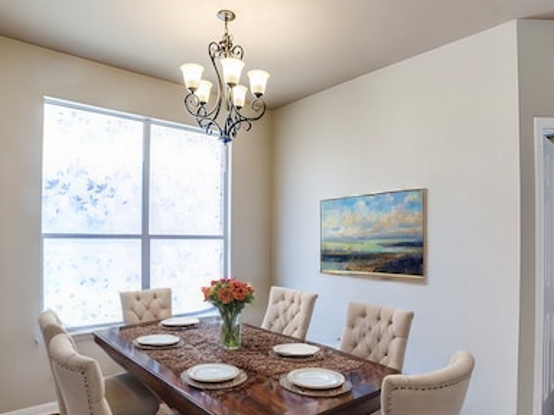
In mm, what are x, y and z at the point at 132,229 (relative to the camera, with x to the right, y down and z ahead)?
(-1350, 234, 3907)

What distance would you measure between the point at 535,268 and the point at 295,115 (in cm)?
296

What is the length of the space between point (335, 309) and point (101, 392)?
2767 mm

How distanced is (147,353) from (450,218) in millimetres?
2310

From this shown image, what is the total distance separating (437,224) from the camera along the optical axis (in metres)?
3.02

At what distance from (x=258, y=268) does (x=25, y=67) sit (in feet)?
9.22

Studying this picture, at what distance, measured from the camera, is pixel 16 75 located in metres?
3.39

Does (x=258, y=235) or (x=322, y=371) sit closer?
(x=322, y=371)

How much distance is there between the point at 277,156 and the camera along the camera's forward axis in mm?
4793

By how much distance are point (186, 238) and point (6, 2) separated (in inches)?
89.8

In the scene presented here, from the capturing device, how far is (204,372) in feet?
5.95

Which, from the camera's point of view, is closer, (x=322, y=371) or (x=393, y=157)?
(x=322, y=371)

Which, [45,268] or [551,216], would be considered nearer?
[551,216]

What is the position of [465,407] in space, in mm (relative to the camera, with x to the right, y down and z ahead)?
(1415, 1500, 2695)

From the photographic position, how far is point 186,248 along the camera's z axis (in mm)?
4225

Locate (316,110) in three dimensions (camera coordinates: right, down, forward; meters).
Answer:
(0.45, -1.02, 4.28)

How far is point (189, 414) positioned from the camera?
5.28 ft

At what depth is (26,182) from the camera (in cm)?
336

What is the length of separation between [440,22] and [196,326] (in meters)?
2.76

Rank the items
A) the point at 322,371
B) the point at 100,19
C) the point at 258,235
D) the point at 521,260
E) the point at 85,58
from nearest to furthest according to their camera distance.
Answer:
1. the point at 322,371
2. the point at 521,260
3. the point at 100,19
4. the point at 85,58
5. the point at 258,235

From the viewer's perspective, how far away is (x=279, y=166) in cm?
476

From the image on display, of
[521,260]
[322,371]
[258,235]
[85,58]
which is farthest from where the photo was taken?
[258,235]

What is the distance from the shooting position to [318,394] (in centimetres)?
160
